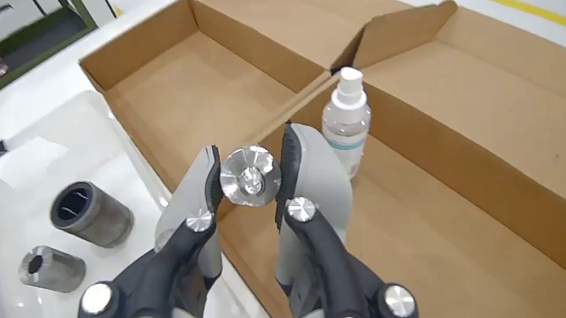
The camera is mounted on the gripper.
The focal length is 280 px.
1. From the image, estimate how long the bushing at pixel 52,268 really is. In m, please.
0.062 metres
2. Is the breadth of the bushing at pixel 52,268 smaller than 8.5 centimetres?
yes
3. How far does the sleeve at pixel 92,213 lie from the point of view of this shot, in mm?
267 millimetres
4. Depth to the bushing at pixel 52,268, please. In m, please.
0.265 metres
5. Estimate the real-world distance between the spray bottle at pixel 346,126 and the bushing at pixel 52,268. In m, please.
0.306 metres
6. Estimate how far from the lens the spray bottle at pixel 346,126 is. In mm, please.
224 millimetres
